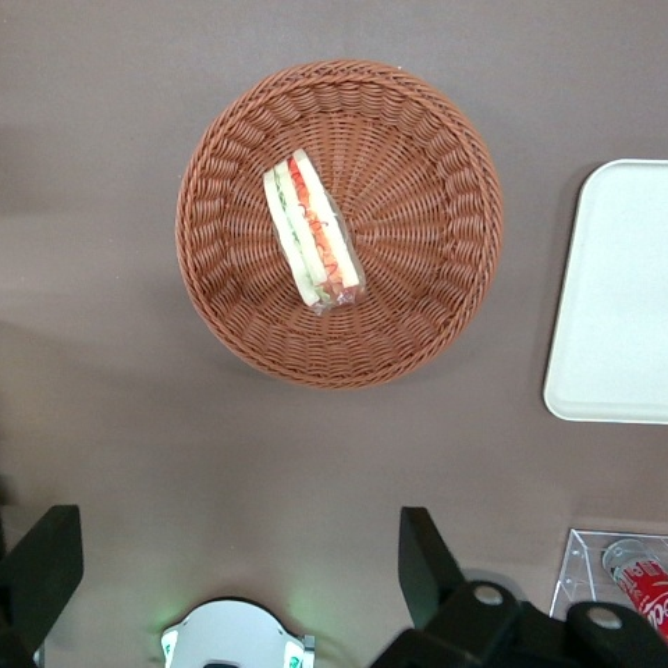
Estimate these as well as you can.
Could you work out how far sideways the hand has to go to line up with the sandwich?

My estimate is 35 mm to the right.

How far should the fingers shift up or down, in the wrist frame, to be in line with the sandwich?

Nudge it 92 mm up.

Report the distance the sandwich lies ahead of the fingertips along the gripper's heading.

It's 298 mm.

